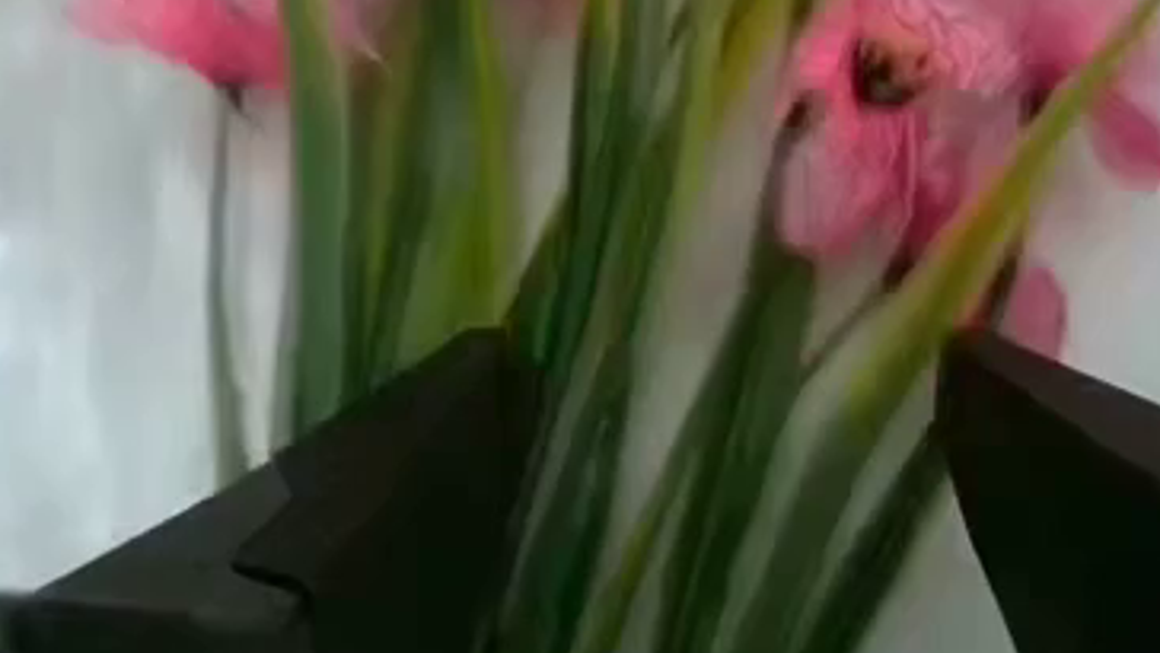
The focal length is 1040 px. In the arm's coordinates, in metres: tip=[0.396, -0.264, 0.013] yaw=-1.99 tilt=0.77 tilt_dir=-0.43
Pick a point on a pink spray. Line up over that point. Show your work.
Pink spray: pixel (830, 109)
Going straight down, the gripper lands at: (721, 405)
Offset right in the picture ≈ 0.011 m
Offset up in the picture ≈ 0.029 m
Picture right, in the arm's axes = (cos(yaw), sin(yaw)) = (cos(-1.99), sin(-1.99)) = (-0.407, -0.913)
Picture up, in the arm's axes = (-sin(yaw), cos(yaw)) = (0.913, -0.407)
Move = offset right × picture right + offset up × picture up = 0.011 × (-0.407, -0.913) + 0.029 × (0.913, -0.407) = (0.022, -0.022) m
Target = tip + move = (0.396, -0.264) + (0.022, -0.022) = (0.418, -0.286) m
Length of the move = √(0.022² + (-0.022)²) = 0.031 m
Lined up to begin with (within 0.02 m)? 0.031 ≥ 0.02, so no
